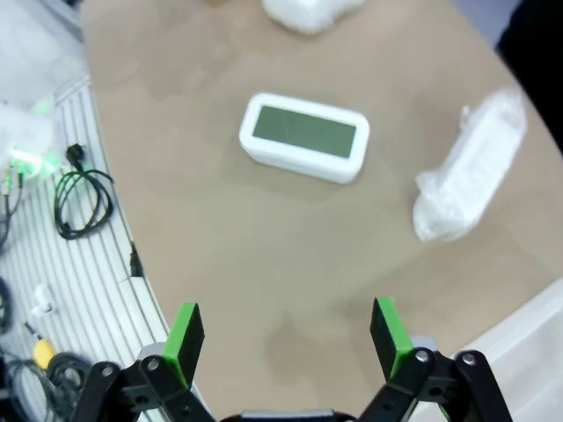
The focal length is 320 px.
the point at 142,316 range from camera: 20.0 inches
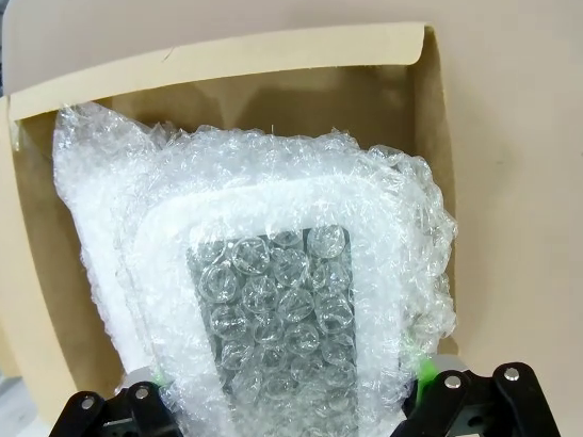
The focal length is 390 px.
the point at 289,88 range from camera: 7.8 inches
